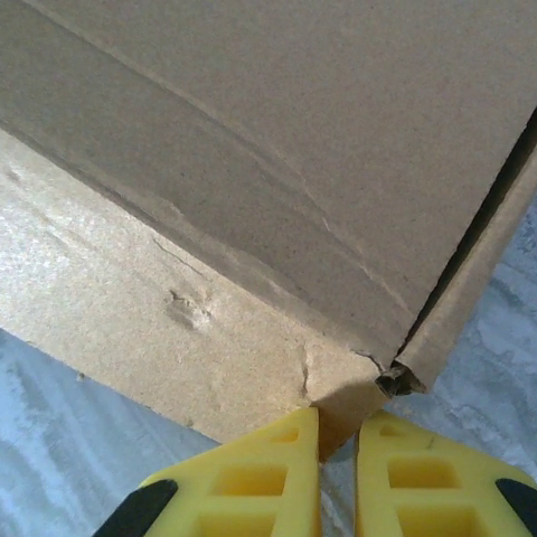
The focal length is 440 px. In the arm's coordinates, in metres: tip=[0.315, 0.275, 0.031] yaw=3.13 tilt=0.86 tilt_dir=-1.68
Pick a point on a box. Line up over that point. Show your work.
Box: pixel (348, 156)
Spot straight below the gripper: (336, 434)
Error right in the picture ≈ 0.000 m
Error up in the picture ≈ 0.051 m
Picture right, in the arm's axes = (cos(yaw), sin(yaw)) = (cos(3.13), sin(3.13)) = (-1.000, 0.012)
Picture up, in the arm's axes = (-sin(yaw), cos(yaw)) = (-0.012, -1.000)
Move = error right · picture right + error up · picture up = 0.000 · (-1.000, 0.012) + 0.051 · (-0.012, -1.000) = (-0.001, -0.051) m
Target = tip + move = (0.315, 0.275) + (-0.001, -0.051) = (0.314, 0.224) m
Length of the move = √((-0.001)² + (-0.051)²) = 0.051 m
Lined up before moving (within 0.02 m)? 0.051 ≥ 0.02, so no
